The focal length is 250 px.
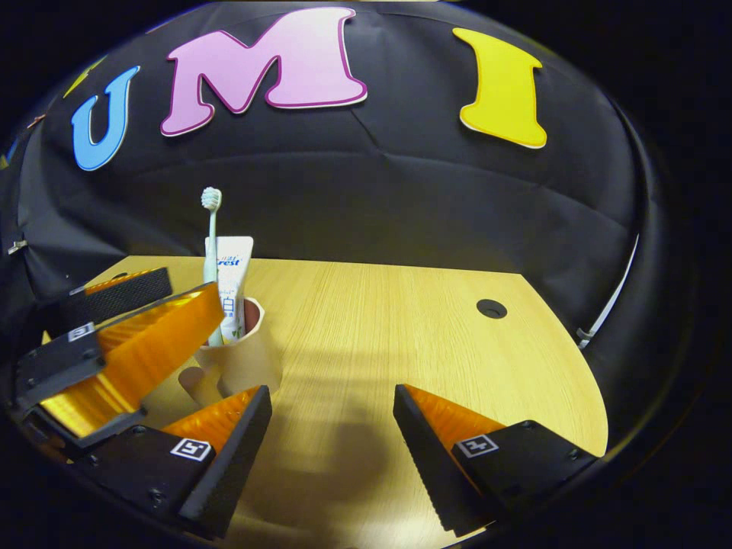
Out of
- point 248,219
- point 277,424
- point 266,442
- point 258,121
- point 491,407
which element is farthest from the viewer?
point 248,219

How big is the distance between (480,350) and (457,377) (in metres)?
0.07

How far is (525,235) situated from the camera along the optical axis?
0.43 meters

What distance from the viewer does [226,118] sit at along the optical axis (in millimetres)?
274

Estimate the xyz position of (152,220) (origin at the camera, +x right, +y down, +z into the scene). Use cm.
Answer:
(-51.3, -16.0, 42.0)

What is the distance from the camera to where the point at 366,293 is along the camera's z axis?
40.2 cm

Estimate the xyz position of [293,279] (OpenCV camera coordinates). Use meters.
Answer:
(-0.133, 0.010, 0.437)

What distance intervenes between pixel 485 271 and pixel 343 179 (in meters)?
0.36

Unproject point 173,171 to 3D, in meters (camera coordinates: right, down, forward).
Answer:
(-0.362, -0.238, 0.327)

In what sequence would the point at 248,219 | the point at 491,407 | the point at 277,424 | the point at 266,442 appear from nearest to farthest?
the point at 266,442, the point at 277,424, the point at 491,407, the point at 248,219

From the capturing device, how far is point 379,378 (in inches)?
9.60

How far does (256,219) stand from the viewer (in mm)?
430

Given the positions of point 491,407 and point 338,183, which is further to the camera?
point 338,183

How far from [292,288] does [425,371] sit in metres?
0.27

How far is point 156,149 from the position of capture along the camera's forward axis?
28.1cm

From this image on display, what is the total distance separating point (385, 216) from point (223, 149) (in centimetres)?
31.8

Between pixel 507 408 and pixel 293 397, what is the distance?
0.765 ft

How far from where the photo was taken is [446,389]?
0.23 metres

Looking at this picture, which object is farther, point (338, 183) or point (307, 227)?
point (307, 227)

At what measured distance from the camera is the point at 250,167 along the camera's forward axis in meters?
0.35

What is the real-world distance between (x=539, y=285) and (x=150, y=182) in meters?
0.94

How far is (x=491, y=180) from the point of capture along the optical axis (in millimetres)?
361

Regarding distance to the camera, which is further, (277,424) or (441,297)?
(441,297)
